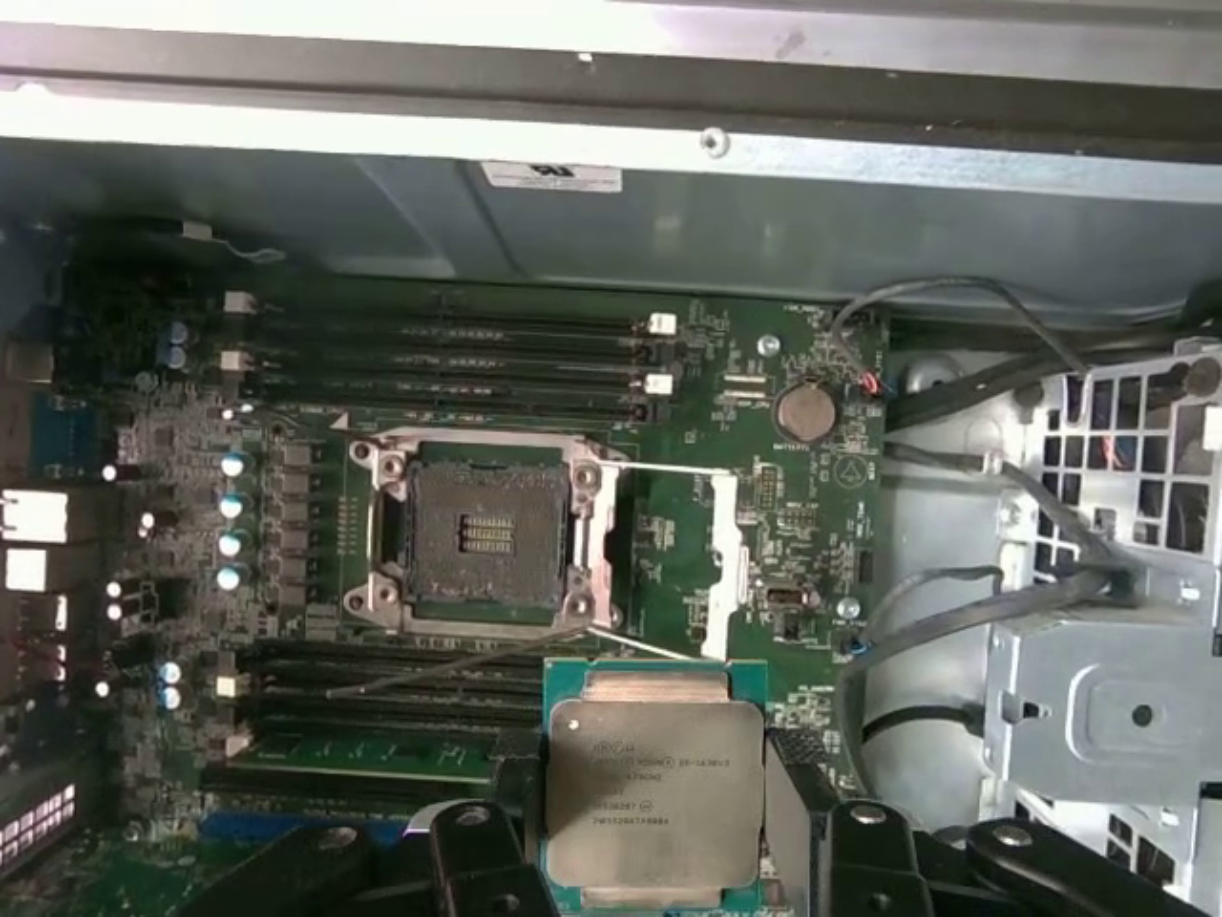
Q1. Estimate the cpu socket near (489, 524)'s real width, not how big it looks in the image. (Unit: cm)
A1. 8.7

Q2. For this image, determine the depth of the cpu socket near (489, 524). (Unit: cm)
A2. 27.7

